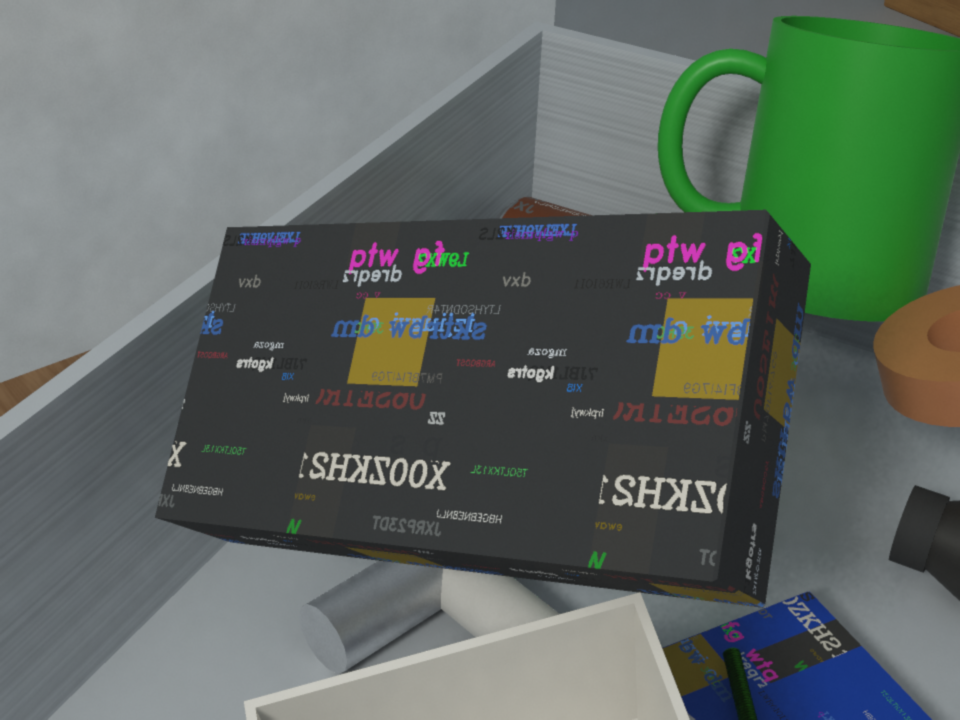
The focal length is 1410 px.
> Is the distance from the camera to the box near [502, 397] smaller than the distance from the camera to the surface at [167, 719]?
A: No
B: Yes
B
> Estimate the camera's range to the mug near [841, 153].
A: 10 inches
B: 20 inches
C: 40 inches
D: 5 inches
B
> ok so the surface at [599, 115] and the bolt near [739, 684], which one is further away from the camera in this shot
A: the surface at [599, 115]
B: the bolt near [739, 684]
A
